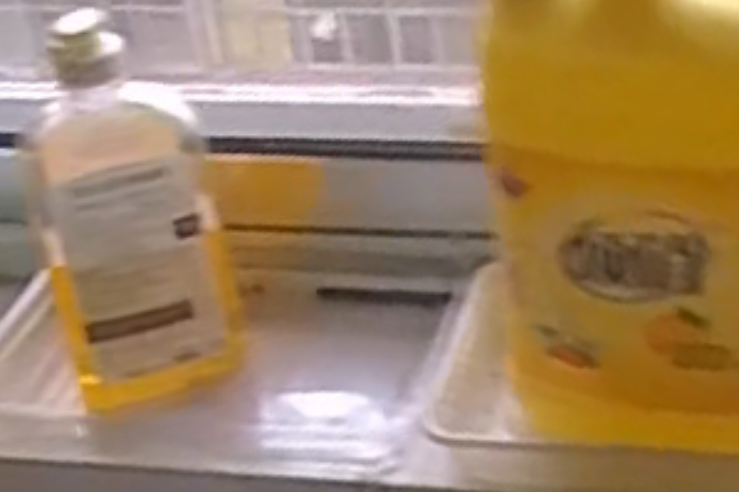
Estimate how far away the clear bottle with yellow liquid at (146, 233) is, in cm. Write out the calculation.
Opposite edges: (78, 9), (166, 397)
Real size ≈ 18.4 cm
Size in the image = √((166 - 78)² + (397 - 9)²) = 398 px
Focal length ≈ 1480 px
Depth = focal length × real size / size in the image = 1480 × 18.4 / 398 = 68.4 cm
